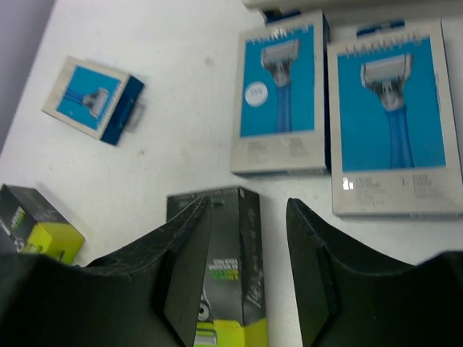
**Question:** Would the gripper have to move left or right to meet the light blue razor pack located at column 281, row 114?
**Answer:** right

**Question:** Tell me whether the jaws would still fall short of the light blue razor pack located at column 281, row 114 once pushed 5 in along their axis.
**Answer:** Yes.

